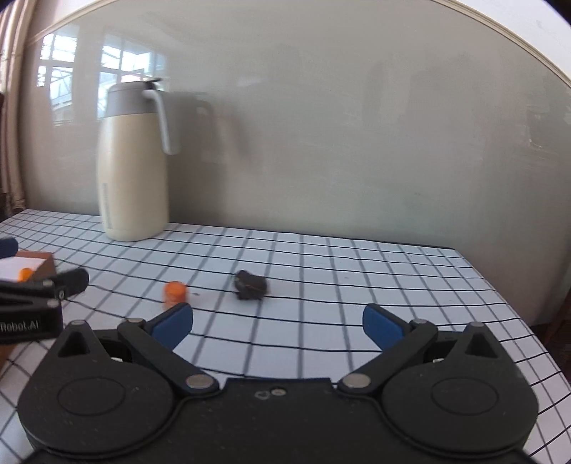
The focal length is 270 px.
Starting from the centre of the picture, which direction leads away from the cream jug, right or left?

right

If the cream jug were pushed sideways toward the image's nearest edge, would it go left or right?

left

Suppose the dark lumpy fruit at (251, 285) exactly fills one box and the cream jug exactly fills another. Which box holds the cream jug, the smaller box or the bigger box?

the bigger box

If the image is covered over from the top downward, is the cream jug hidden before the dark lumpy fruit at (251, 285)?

yes

